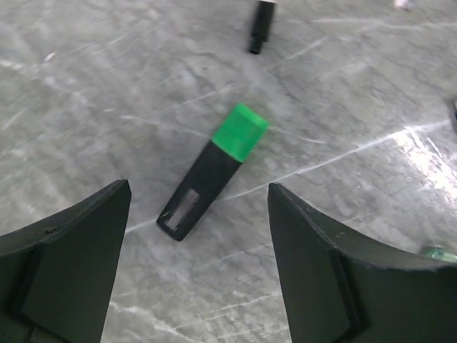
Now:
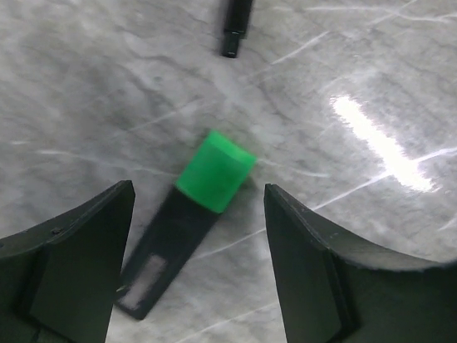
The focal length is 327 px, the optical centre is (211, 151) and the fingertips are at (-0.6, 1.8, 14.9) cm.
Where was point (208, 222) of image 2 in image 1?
[232, 167]
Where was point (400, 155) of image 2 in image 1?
[383, 129]
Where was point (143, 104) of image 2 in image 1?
[193, 85]
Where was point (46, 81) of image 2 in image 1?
[131, 69]
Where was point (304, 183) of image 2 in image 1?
[306, 147]
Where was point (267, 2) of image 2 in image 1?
[284, 17]
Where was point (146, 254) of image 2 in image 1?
[186, 189]
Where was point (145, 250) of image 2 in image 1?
[185, 186]
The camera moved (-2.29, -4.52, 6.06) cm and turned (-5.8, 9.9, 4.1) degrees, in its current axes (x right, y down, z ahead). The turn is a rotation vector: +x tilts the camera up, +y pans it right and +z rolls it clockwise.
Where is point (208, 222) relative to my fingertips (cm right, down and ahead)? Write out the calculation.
Same point in image 1: (232, 167)
Lens distortion: small
Without the rotation = (232, 167) rotated by (5.8, -9.9, -4.1) degrees = (175, 134)
Shift in y = 134 - 222 = -88 px
Pixels from centre = 134 - 151 = -17 px
Depth = (focal length · move down - pixels from centre · move ahead) / shift = (327 · (-4.52) - (-17) · 6.06) / (-88) = (-1478.04 - (-103.02)) / (-88) = -1375.02 / (-88) = 15.6 cm
Right of the camera = (x - centre x) · depth / focal length = (208 - 211) · 15.6 / 327 = -0.1 cm
Down from the camera = (y - centre y) · depth / focal length = (222 - 151) · 15.6 / 327 = 3.4 cm
From the fingertips = (right, down, depth) - fingertips = (-0.1, 3.4, 15.6) - (-0.6, 1.8, 14.9) = (0.5, 1.6, 0.7) cm
Is that point where the fingertips would close? maybe
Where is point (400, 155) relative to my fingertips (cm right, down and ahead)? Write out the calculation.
Same point in image 1: (383, 129)
Lens distortion: small
Without the rotation = (383, 129) rotated by (5.8, -9.9, -4.1) degrees = (315, 88)
Shift in x = 315 - 400 = -85 px
Pixels from centre = 315 - 211 = 104 px
Depth = (focal length · move right - pixels from centre · move ahead) / shift = (327 · (-2.29) - 104 · 6.06) / (-85) = (-748.83 - 630.24) / (-85) = -1379.07 / (-85) = 16.2 cm
Right of the camera = (x - centre x) · depth / focal length = (400 - 211) · 16.2 / 327 = 9.4 cm
Down from the camera = (y - centre y) · depth / focal length = (155 - 151) · 16.2 / 327 = 0.2 cm
From the fingertips = (right, down, depth) - fingertips = (9.4, 0.2, 16.2) - (-0.6, 1.8, 14.9) = (10.0, -1.6, 1.3) cm
Is that point where the fingertips would close? no
